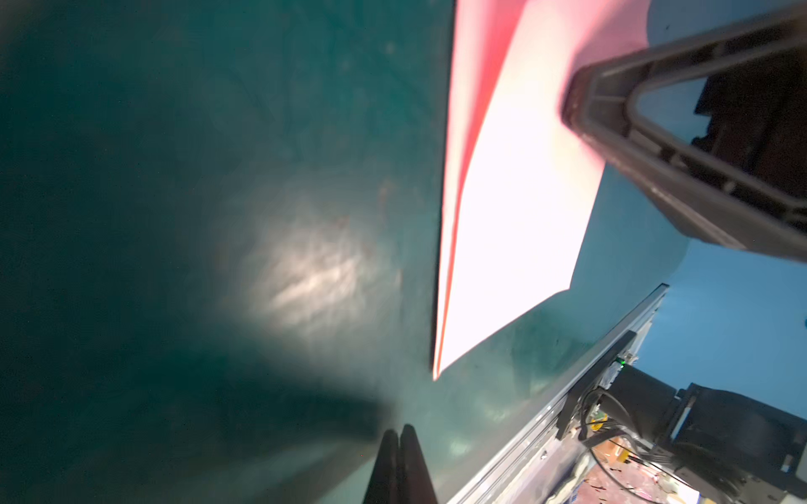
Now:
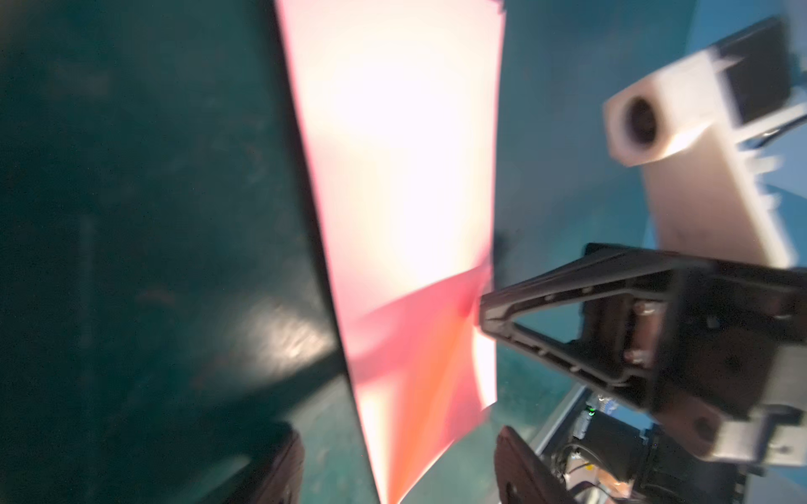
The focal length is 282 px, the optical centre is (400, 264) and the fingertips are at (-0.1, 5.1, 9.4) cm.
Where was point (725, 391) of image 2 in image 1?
out of view
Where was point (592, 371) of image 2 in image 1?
[760, 188]
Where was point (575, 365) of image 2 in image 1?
[731, 179]
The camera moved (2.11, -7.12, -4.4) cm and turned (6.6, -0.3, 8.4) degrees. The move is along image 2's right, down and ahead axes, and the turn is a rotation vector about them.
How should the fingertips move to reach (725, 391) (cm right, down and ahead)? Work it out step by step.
In image 1: out of view, so can't triangulate
Estimated depth ≈ 10.6 cm
Right of the camera ≈ 12.3 cm
Down from the camera ≈ 4.4 cm
Offset = (right, down, depth) - fingertips = (12.3, 4.4, 10.6) - (-0.1, 5.1, 9.4) = (12.4, -0.7, 1.2) cm
Between the fingers? no
